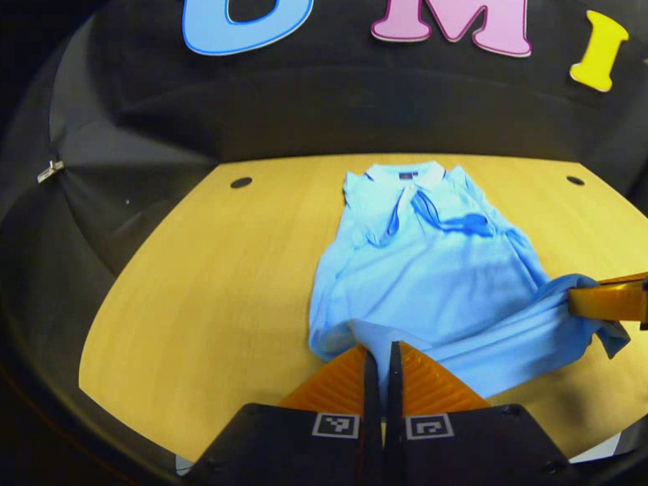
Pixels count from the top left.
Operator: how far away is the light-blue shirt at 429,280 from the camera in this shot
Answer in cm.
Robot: Somewhere near 30.1 centimetres.
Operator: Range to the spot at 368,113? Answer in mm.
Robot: Close to 519 millimetres.
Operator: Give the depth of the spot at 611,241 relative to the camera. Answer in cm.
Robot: Roughly 26.0 centimetres from the viewpoint.
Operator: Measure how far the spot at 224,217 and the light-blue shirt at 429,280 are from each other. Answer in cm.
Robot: That's roughly 37.6 centimetres.
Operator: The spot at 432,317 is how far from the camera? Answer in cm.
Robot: Maybe 26.2 centimetres.
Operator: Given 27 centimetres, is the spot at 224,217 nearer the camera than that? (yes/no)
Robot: No
